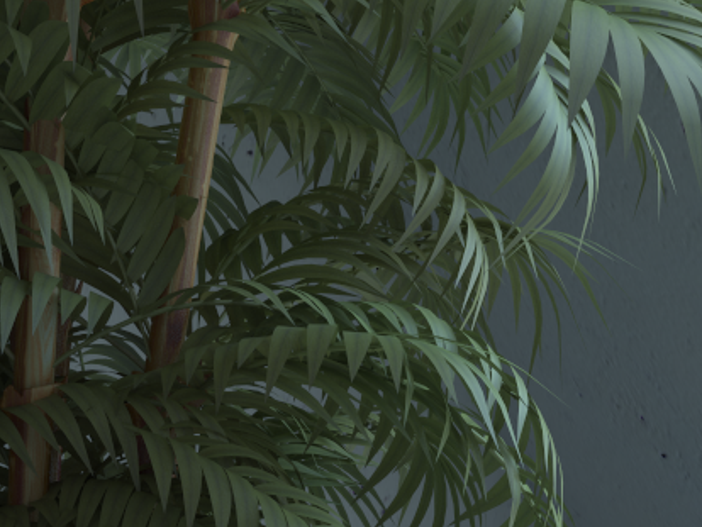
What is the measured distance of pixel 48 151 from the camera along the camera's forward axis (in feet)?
3.04

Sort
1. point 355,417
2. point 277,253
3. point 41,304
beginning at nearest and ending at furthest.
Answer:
point 41,304 < point 355,417 < point 277,253

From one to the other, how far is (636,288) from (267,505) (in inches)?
51.8

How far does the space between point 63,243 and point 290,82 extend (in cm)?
37

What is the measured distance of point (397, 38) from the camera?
1.14 meters

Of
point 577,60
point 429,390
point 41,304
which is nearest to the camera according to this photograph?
point 577,60

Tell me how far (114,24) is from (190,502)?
14.4 inches

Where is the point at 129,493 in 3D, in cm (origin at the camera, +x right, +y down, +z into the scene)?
(-13, 14, 90)

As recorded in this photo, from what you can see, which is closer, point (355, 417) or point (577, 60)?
point (577, 60)

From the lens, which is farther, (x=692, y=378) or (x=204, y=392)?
(x=692, y=378)

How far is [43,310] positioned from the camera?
878 mm

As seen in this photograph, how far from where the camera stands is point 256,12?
42.7 inches

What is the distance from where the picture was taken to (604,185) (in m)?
2.01

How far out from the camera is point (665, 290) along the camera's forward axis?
6.69 feet

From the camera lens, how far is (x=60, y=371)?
1003 mm

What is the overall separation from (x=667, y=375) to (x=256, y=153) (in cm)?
89

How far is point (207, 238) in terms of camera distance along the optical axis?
2271mm

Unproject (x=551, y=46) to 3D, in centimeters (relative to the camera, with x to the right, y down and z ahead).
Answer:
(11, -12, 83)

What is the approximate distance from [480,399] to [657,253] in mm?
1251

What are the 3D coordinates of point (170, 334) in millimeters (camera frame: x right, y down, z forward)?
(-115, 46, 980)

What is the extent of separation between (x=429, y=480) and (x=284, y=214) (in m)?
0.22

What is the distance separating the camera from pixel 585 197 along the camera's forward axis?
205cm

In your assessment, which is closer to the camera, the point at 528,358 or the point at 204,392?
the point at 204,392
